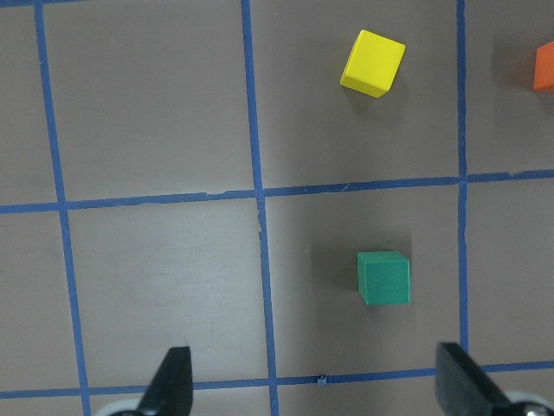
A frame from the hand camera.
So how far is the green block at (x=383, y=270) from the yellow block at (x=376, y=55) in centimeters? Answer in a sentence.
The actual distance between the green block at (x=383, y=270) and the yellow block at (x=376, y=55) is close to 22.7 cm.
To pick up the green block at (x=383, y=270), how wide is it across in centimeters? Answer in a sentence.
The span of the green block at (x=383, y=270) from edge to edge is 5.7 cm.
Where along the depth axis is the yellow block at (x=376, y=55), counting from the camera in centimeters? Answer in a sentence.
The distance between the lens and the yellow block at (x=376, y=55) is 41.4 cm.
